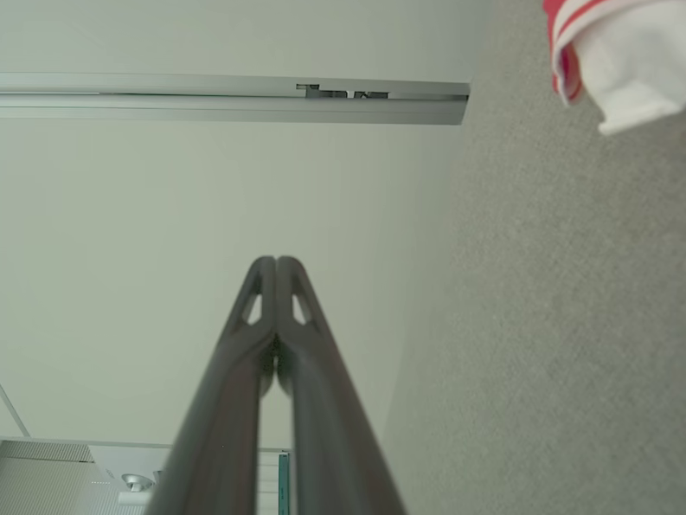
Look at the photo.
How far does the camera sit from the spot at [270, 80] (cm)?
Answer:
62.3 cm.
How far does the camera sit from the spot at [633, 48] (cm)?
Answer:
11.9 cm.
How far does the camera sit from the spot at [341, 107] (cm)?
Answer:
65.9 cm.
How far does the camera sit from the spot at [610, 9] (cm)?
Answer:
11.6 cm.
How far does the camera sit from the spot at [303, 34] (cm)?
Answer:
59.1 cm.
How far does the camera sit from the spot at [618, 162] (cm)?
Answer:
19.3 cm.
